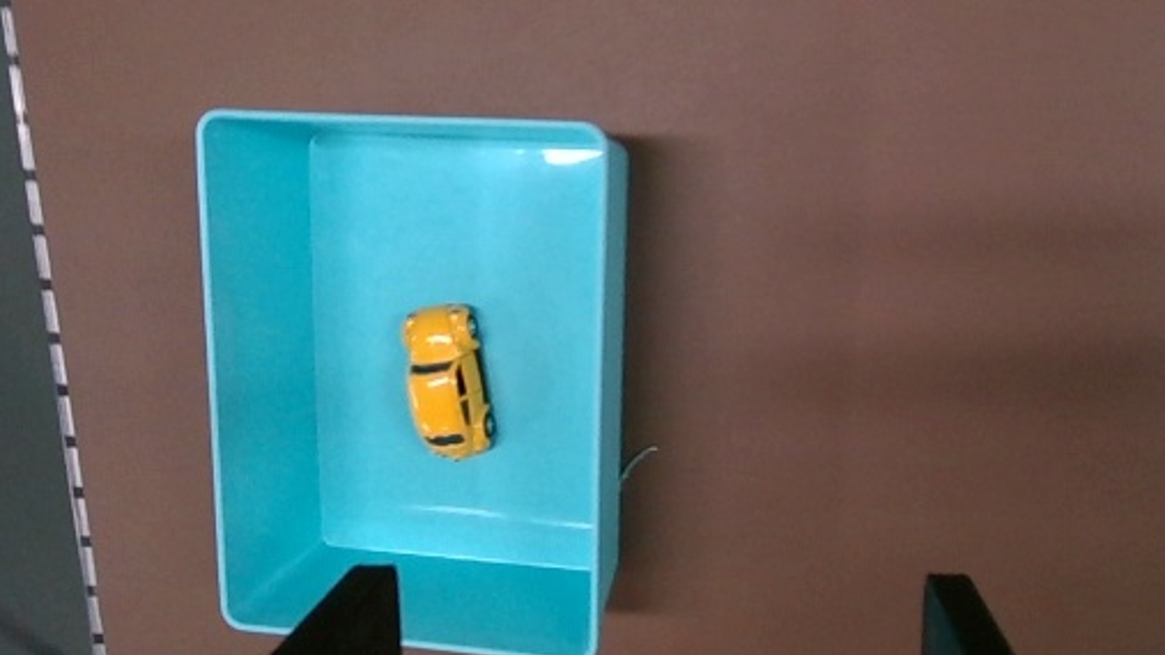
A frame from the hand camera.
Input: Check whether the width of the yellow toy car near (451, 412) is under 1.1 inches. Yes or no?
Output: no
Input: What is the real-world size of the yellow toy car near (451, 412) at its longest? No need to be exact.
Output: 4 inches
